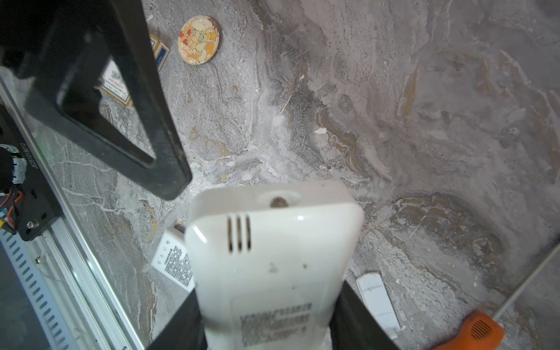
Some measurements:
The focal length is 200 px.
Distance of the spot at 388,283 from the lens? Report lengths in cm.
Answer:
20.7
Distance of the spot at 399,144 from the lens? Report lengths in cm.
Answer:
20.7
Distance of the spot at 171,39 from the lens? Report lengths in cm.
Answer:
25.6
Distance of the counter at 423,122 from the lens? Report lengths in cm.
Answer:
20.3
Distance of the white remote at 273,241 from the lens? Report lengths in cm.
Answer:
5.3
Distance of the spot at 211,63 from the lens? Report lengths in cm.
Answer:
24.5
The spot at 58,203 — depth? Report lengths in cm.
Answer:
28.3
